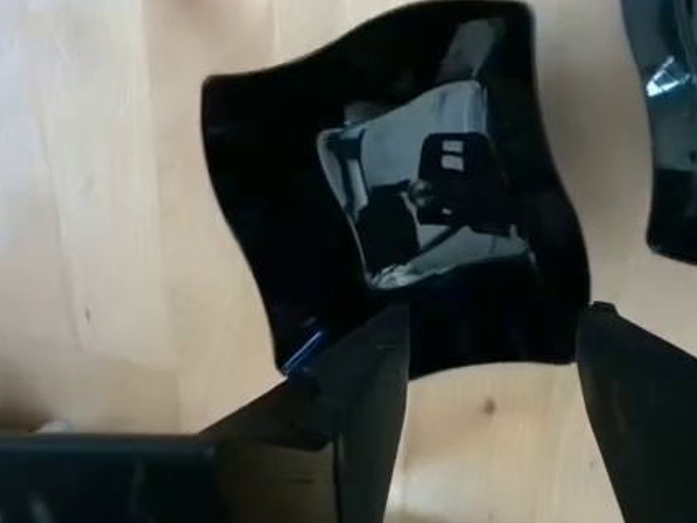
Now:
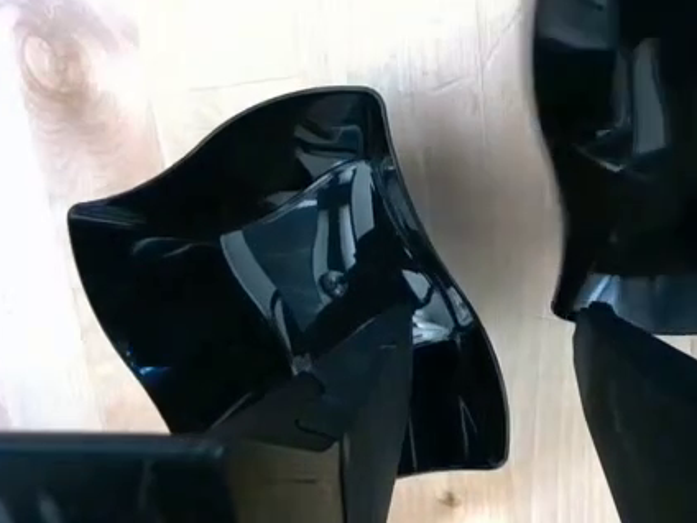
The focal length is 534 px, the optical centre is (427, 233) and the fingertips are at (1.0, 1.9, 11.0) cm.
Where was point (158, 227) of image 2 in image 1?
[268, 113]
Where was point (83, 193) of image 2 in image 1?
[186, 74]
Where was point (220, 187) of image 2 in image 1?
[336, 82]
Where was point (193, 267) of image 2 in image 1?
[298, 156]
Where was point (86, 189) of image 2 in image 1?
[189, 70]
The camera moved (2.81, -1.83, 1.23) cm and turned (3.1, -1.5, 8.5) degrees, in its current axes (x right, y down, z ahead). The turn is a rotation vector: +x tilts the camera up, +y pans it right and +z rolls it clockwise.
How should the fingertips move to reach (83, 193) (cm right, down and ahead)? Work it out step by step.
In image 1: (186, 74)
Lens distortion: small
With the camera's turn undone = (186, 74) rotated by (-3.1, 1.5, -8.5) degrees = (187, 142)
Disparity in x = 187 - 83 = 104 px
Pixels from centre = 187 - 427 = -240 px
Depth = (focal length × move right - pixels from centre × move ahead) / disparity = (534 × 2.81 - (-240) × 1.23) / 104 = (1500.54 - (-295.2)) / 104 = 1795.74 / 104 = 17.3 cm
Right of the camera ≈ -11.3 cm
Down from the camera ≈ -1.3 cm
From the fingertips = (right, down, depth) - fingertips = (-11.3, -1.3, 17.3) - (1.0, 1.9, 11.0) = (-12.3, -3.2, 6.3) cm
Between the fingers? no
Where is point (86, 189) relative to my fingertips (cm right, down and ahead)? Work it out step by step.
In image 1: (189, 70)
Lens distortion: small
With the camera's turn undone = (189, 70) rotated by (-3.1, 1.5, -8.5) degrees = (190, 137)
Disparity in x = 190 - 86 = 104 px
Pixels from centre = 190 - 427 = -237 px
Depth = (focal length × move right - pixels from centre × move ahead) / disparity = (534 × 2.81 - (-237) × 1.23) / 104 = (1500.54 - (-291.51)) / 104 = 1792.05 / 104 = 17.2 cm
Right of the camera = (x - centre x) × depth / focal length = (86 - 427) × 17.2 / 534 = -11.0 cm
Down from the camera = (y - centre y) × depth / focal length = (189 - 233) × 17.2 / 534 = -1.4 cm
From the fingertips = (right, down, depth) - fingertips = (-11.0, -1.4, 17.2) - (1.0, 1.9, 11.0) = (-12.0, -3.3, 6.2) cm
Between the fingers? no
